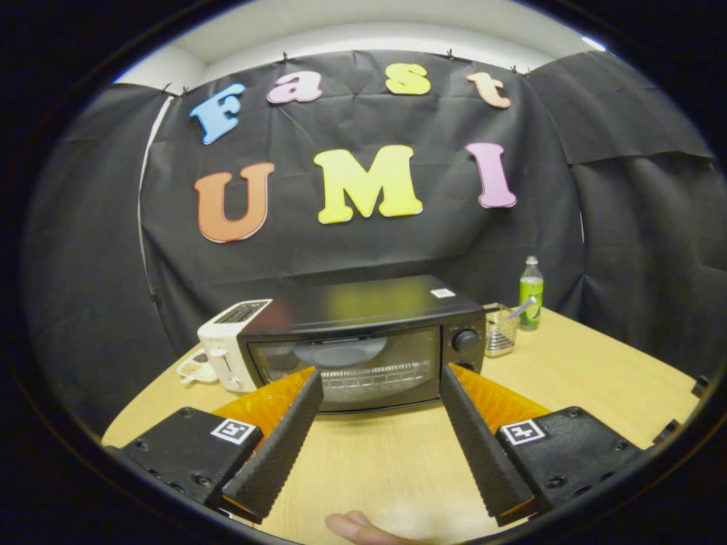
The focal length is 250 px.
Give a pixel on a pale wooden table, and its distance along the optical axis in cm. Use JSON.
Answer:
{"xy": [576, 370], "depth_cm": 30.3}

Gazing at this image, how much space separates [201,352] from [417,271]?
0.70 m

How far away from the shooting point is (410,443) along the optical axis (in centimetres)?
25.1

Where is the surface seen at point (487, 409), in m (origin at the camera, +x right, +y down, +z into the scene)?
(0.054, 0.070, 0.084)

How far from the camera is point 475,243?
773 mm

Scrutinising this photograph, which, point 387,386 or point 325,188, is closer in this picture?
point 387,386

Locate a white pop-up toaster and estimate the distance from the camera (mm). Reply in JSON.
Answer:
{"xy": [228, 344], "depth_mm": 358}

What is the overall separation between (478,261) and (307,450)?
0.78 metres

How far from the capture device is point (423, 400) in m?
0.32

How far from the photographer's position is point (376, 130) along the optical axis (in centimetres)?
78.8

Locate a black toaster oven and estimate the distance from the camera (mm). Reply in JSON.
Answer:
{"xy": [360, 344], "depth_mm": 273}

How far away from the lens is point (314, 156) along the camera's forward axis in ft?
2.57

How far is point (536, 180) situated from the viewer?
0.75 m

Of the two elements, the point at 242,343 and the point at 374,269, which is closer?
the point at 242,343

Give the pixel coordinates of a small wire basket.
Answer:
(500, 331)

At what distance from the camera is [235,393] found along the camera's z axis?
1.274ft

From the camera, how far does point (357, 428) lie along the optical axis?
0.975ft

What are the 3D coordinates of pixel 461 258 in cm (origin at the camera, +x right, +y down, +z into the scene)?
(32.2, -5.5, 77.5)

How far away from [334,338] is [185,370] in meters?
0.46

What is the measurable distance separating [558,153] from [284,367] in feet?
4.25

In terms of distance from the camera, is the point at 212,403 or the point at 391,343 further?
the point at 212,403

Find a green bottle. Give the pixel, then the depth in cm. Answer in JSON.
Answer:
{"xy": [528, 289], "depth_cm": 48.2}
